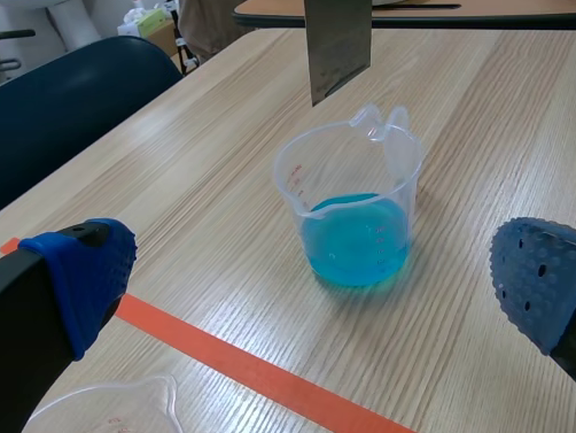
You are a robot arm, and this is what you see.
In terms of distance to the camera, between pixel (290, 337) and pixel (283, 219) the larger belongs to pixel (283, 219).
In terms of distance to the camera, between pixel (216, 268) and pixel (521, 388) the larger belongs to pixel (216, 268).
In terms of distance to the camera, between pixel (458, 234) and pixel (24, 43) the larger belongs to pixel (24, 43).
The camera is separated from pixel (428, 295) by 29.9 centimeters.
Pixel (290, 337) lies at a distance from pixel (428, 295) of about 9.5 centimeters.
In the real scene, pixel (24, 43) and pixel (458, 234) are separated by 257.1 centimeters, point to point.
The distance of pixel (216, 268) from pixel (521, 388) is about 22.2 centimeters.
